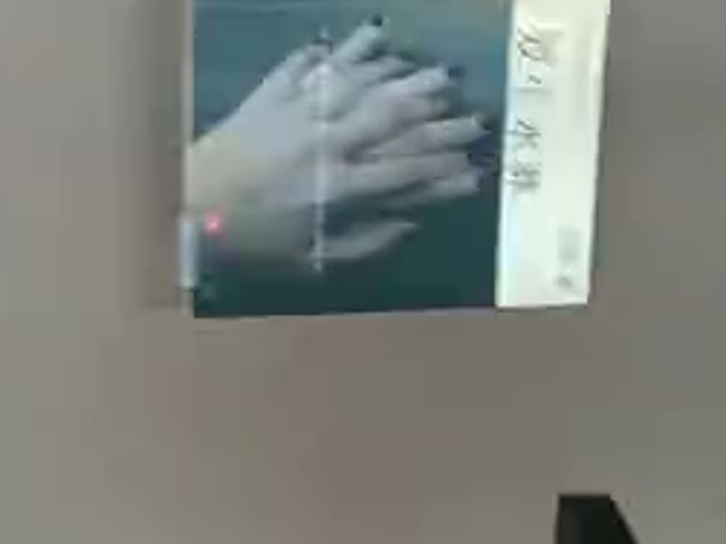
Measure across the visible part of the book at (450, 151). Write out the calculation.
True size ≈ 20.9 cm
Opposite edges: (186, 151), (597, 151)
Size in pixels = 597 - 186 = 411 px
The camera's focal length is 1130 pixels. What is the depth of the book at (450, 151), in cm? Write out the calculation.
Depth = focal length × true size / size in pixels = 1130 × 20.9 / 411 = 57.5 cm
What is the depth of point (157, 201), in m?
0.577
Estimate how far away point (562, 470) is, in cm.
63.3
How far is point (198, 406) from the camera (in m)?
0.605
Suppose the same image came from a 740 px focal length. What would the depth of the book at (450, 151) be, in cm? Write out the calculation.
Depth = focal length × true size / size in pixels = 740 × 20.9 / 411 = 37.6 cm
